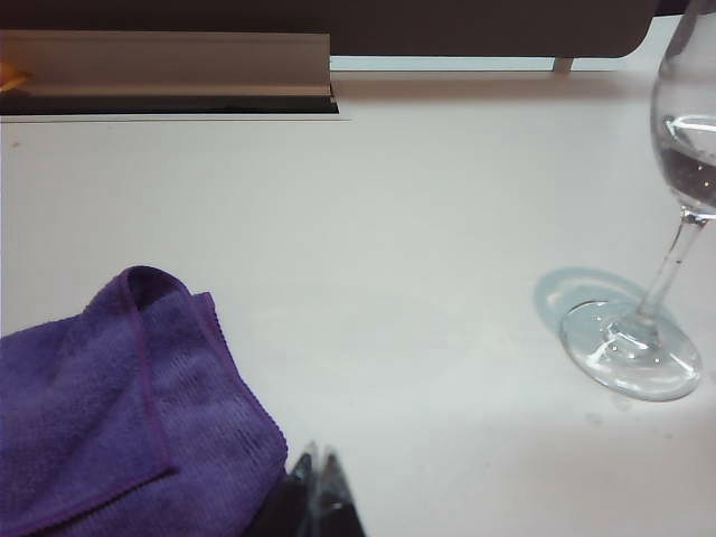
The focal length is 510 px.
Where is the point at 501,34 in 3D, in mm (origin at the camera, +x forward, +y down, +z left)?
(630, -291, -165)

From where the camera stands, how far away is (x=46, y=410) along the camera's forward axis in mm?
214

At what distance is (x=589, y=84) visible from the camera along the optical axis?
65.1 centimetres

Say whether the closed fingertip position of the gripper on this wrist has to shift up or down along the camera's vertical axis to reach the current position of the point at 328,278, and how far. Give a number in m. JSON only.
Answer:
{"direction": "up", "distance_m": 0.033}

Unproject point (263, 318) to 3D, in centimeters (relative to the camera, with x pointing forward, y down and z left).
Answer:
(29.3, 2.8, 6.0)

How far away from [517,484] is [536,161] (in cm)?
32.8

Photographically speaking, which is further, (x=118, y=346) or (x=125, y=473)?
(x=118, y=346)

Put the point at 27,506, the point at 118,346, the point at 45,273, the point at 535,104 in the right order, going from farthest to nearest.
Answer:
the point at 535,104
the point at 45,273
the point at 118,346
the point at 27,506

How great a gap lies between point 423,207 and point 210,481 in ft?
0.852

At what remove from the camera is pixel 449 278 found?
1.083 ft

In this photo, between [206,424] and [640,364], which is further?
[640,364]

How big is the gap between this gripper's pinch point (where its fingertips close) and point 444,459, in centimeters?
14.8

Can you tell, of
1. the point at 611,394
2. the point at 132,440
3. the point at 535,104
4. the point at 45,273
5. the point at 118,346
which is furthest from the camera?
the point at 535,104

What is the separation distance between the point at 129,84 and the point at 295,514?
0.596 meters

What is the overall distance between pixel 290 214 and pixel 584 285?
8.32 inches

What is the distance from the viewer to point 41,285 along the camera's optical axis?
0.305m

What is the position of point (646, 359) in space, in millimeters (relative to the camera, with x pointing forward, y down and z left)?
(276, 49, -150)

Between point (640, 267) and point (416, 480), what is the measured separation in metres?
0.229

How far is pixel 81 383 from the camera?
0.224 meters

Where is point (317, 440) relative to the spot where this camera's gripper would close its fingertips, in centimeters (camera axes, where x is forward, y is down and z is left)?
(13.8, 4.0, 1.4)

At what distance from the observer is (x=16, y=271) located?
314mm

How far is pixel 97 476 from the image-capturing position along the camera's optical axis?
0.663 ft

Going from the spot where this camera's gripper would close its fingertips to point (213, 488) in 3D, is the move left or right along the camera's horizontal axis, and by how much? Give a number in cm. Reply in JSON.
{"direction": "left", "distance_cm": 5.1}

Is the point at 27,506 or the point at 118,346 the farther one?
the point at 118,346

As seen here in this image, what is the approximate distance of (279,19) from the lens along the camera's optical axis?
22.69 inches

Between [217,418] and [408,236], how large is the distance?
194 mm

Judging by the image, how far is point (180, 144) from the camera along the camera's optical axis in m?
0.462
